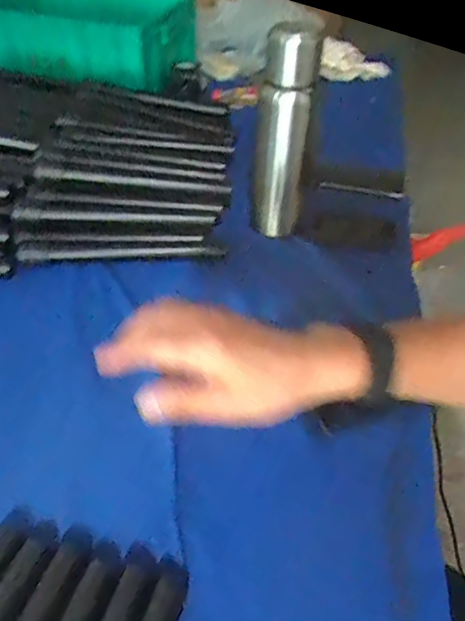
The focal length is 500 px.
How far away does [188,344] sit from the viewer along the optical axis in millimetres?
337

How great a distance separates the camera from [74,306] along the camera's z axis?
56.8 centimetres

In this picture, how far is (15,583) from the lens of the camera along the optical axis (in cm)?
35.1

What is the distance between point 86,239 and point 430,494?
1.605 ft

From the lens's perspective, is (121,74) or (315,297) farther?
(121,74)

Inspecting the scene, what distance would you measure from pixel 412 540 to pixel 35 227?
54.4cm

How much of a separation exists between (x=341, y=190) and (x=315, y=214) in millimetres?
128

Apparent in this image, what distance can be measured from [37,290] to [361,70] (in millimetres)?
840

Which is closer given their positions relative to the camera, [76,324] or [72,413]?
[72,413]

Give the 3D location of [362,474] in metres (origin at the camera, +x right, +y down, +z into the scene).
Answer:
(0.110, 0.138, 0.419)

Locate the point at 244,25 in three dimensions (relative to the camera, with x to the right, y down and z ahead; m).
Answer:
(0.025, -0.602, 1.055)

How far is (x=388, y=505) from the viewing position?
1.356ft

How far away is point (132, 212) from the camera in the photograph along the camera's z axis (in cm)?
66.6

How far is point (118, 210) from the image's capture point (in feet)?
2.179

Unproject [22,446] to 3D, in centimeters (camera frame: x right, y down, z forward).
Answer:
(-17.7, 11.5, 42.1)

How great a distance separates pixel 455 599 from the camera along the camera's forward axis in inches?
18.20

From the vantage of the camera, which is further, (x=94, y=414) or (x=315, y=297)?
(x=315, y=297)

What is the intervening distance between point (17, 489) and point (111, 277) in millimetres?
281

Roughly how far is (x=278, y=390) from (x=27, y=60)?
0.974 meters

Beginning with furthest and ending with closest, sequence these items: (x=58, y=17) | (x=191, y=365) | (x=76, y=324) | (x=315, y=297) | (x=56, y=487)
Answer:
(x=58, y=17) → (x=315, y=297) → (x=76, y=324) → (x=56, y=487) → (x=191, y=365)

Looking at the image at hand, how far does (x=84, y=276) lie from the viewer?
609 millimetres

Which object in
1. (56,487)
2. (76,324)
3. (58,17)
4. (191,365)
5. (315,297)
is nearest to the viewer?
(191,365)

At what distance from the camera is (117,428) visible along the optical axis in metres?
0.429
